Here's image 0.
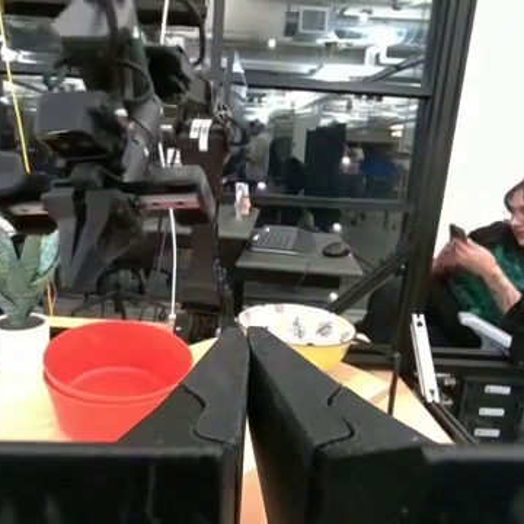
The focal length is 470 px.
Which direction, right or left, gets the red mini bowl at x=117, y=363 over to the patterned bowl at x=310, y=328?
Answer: right
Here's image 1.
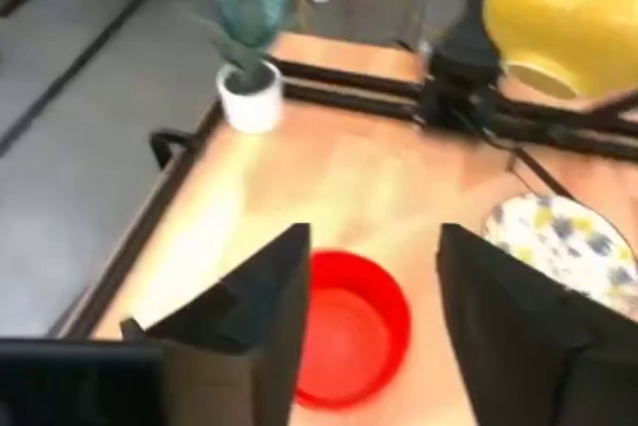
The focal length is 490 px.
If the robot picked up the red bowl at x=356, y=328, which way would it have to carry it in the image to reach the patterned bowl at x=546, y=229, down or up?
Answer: up
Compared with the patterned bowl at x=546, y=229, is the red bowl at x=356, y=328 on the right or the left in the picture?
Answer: left
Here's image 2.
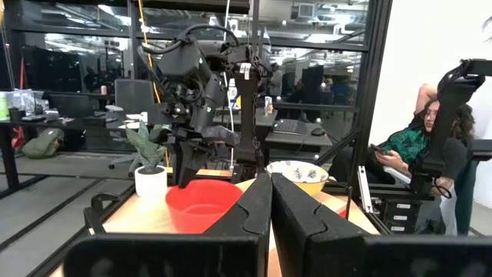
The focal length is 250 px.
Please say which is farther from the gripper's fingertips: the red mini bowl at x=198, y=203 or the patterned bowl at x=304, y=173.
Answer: patterned bowl
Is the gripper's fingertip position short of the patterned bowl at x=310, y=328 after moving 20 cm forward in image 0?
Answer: Yes
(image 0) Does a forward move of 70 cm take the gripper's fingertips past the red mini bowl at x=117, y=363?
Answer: Yes
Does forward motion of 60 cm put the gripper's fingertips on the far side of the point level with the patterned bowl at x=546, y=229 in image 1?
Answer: Yes
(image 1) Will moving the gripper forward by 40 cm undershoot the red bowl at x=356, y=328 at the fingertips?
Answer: No
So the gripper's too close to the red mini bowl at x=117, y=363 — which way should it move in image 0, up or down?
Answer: up
